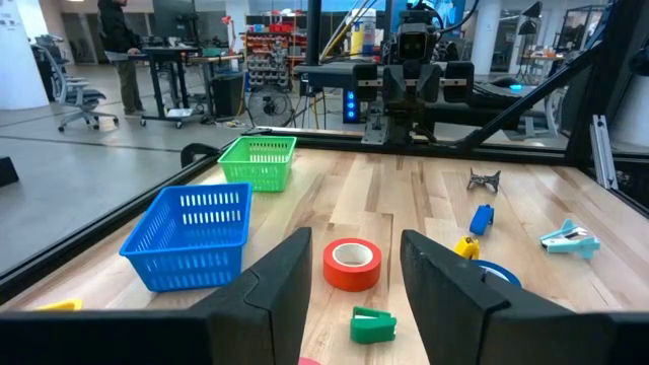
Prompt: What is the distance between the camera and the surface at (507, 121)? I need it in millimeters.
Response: 682 mm from the camera.

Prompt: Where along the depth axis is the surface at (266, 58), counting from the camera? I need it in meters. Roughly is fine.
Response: Somewhere near 3.21 m.

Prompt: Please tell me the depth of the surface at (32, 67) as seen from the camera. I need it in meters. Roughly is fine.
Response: Approximately 3.64 m.

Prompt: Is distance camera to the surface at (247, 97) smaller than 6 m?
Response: yes

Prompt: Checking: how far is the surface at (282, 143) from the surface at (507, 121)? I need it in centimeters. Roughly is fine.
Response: 47 cm or so.

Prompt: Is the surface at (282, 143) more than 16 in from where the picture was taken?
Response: yes

